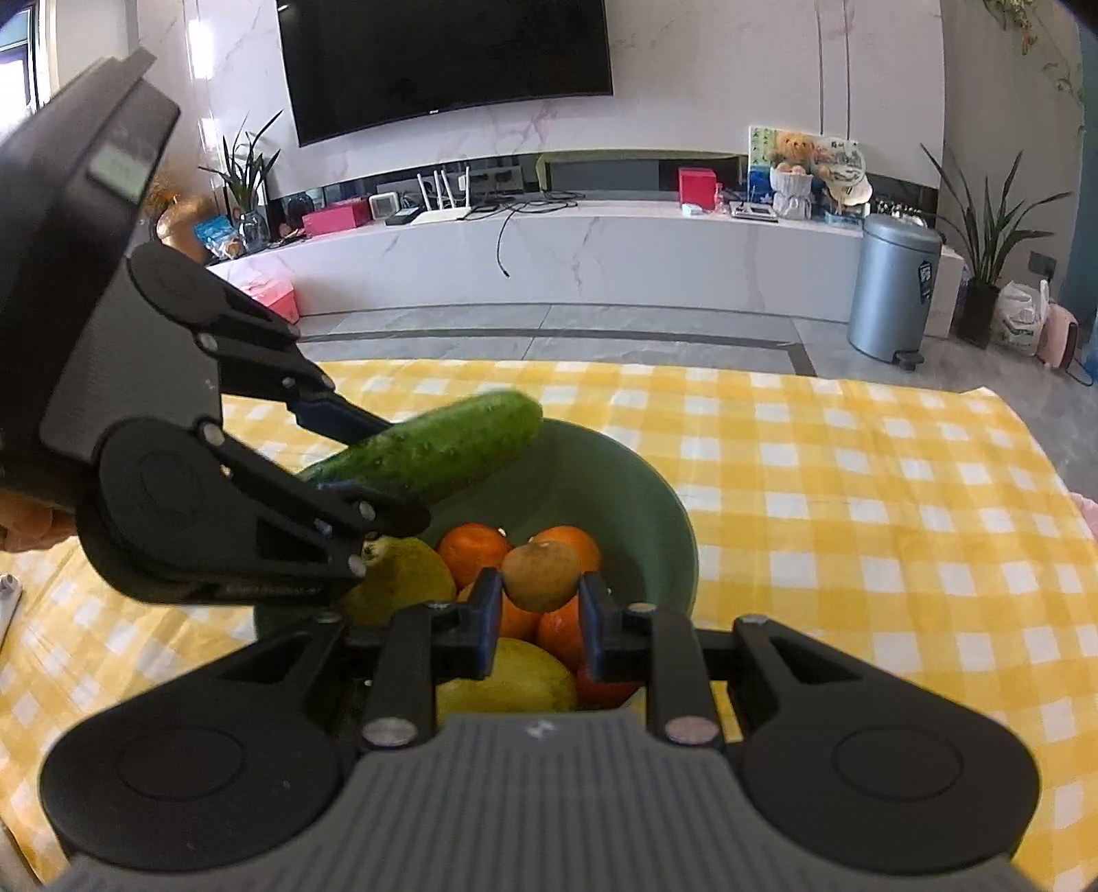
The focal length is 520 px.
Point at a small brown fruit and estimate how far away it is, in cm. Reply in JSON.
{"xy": [539, 571], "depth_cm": 13.8}
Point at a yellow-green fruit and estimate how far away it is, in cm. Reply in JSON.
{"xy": [405, 571], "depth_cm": 22.4}
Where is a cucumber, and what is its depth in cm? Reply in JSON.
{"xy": [444, 450], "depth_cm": 20.1}
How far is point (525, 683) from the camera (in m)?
0.184
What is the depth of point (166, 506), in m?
0.097
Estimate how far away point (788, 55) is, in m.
1.120
